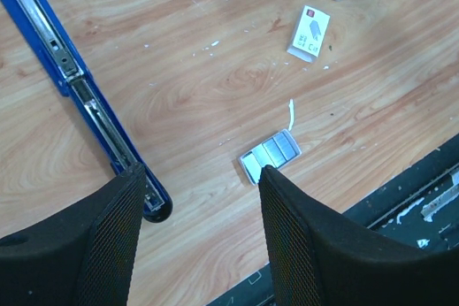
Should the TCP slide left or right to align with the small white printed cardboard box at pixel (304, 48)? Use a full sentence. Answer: To bring the tool in line with the small white printed cardboard box at pixel (304, 48), nudge it right.
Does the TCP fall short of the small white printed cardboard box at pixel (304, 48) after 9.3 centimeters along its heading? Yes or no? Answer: yes
